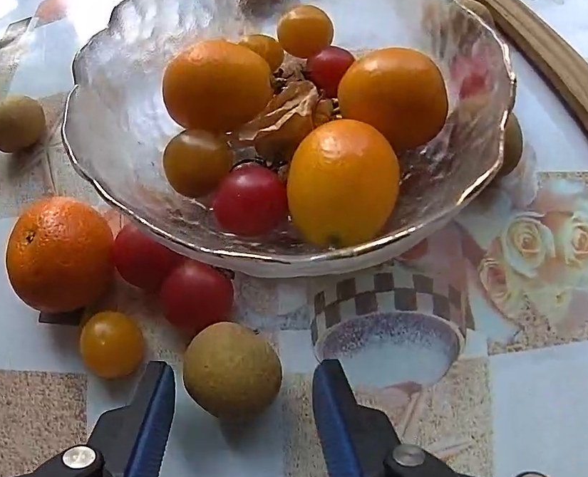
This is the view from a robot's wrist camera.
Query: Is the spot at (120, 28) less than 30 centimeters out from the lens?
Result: Yep
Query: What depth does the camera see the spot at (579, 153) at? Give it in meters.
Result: 0.15 meters
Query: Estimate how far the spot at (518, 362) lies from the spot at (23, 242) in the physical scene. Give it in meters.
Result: 0.16 meters
